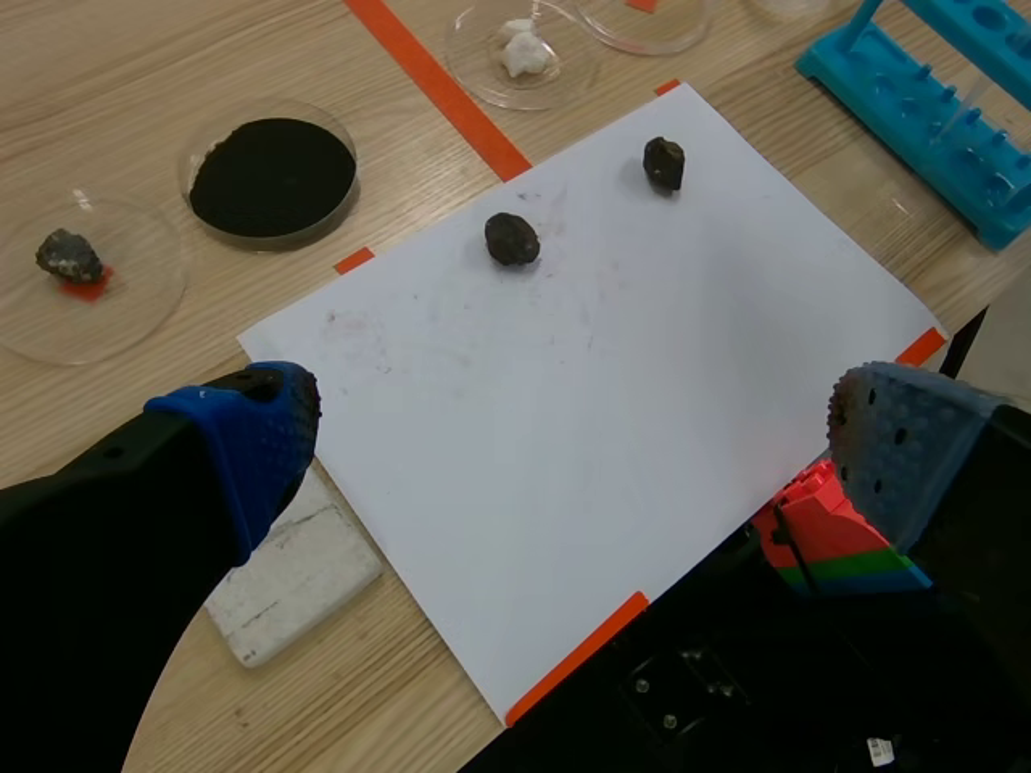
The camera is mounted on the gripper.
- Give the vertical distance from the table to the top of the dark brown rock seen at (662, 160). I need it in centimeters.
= 2.0
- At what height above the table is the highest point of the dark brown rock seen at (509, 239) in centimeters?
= 1.7
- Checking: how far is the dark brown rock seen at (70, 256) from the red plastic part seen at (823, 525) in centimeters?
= 36.3
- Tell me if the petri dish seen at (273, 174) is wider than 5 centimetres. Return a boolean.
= True
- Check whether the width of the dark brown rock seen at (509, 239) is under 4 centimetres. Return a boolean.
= True
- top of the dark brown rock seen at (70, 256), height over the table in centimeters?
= 2.1
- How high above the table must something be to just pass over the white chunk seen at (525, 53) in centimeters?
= 1.5
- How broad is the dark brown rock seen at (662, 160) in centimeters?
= 2.2
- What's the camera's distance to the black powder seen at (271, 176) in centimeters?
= 32.4
